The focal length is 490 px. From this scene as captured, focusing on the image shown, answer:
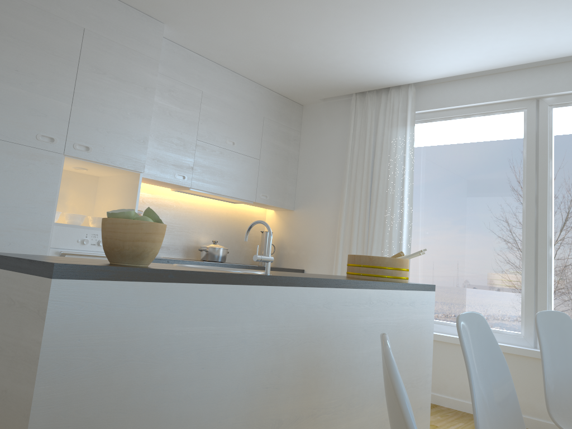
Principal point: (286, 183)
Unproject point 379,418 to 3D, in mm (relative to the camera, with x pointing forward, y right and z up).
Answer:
(2481, 470, -1179)

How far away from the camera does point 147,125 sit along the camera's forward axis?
11.8ft

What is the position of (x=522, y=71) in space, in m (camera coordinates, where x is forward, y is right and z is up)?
(3.97, 1.90, 0.90)

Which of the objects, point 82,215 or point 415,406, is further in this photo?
point 82,215

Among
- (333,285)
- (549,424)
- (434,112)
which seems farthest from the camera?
(434,112)

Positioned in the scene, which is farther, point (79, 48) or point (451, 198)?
point (451, 198)

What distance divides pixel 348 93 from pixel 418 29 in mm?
1447

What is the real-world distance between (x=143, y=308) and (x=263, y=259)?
59 centimetres

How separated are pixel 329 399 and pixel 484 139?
282 centimetres

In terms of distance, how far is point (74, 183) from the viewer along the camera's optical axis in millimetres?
3759

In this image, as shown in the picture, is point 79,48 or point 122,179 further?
point 122,179

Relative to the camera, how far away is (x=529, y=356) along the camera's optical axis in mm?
3534

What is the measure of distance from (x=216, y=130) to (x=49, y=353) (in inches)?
129

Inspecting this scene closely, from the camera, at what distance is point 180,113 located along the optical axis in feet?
13.4

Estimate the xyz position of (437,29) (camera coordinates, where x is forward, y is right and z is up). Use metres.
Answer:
(3.46, 1.06, 1.08)

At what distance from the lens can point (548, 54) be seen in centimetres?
369

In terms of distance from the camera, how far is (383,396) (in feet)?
8.27

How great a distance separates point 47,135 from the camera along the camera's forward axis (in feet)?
9.97

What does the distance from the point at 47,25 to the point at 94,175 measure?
1.20 m

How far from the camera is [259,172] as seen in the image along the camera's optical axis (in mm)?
4812

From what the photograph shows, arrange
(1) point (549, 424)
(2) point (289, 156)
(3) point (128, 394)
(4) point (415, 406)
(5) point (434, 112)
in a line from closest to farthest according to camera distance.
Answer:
1. (3) point (128, 394)
2. (4) point (415, 406)
3. (1) point (549, 424)
4. (5) point (434, 112)
5. (2) point (289, 156)

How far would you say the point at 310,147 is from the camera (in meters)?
5.22

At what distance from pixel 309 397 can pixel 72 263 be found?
119 cm
